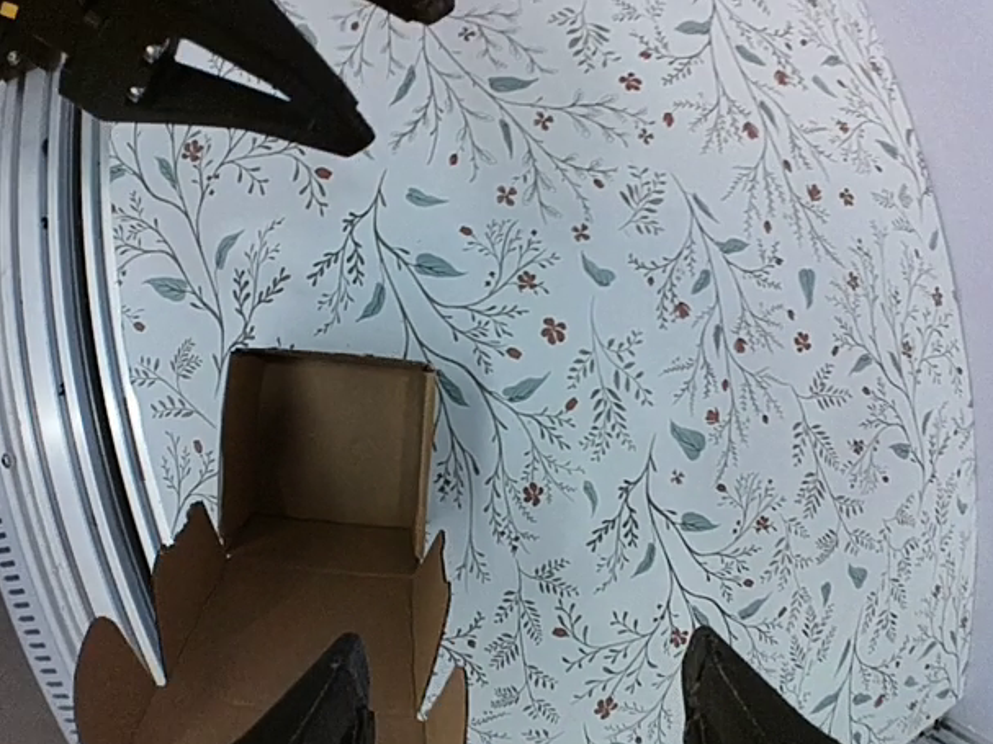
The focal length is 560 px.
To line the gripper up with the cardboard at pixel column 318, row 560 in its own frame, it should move 10.9 centimeters to the left and 12.1 centimeters down.
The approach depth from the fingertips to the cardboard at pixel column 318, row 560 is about 14.7 centimeters.
